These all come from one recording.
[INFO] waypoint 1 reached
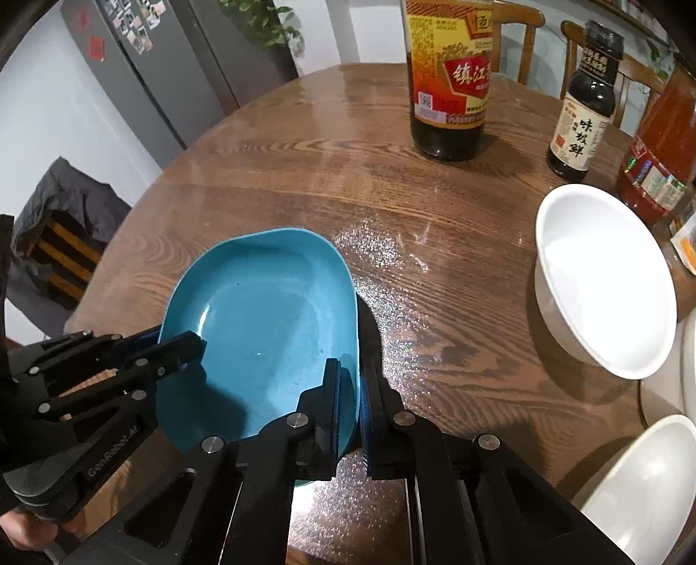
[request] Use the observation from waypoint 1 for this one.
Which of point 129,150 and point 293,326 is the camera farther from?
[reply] point 129,150
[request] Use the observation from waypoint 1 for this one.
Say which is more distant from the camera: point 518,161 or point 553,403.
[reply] point 518,161
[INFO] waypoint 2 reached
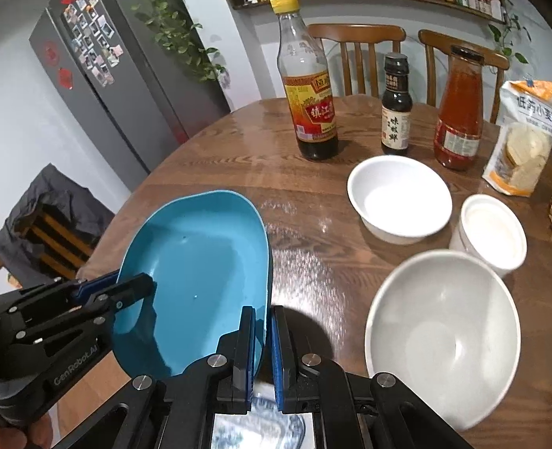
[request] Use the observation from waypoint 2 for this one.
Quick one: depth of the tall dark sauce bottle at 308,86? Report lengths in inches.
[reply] 10.2 inches
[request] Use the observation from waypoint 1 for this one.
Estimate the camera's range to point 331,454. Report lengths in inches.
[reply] 2.6 inches
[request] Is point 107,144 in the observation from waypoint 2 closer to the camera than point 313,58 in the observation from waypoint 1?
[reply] no
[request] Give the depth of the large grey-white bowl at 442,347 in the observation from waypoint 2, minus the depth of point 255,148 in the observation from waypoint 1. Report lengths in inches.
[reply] -4.1 inches
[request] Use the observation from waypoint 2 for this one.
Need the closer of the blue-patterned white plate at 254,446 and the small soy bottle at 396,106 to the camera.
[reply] the blue-patterned white plate
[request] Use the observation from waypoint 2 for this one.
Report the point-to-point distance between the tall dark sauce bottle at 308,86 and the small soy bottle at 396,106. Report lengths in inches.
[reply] 4.6 inches
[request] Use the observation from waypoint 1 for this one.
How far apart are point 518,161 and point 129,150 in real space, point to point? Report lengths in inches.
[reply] 71.9 inches
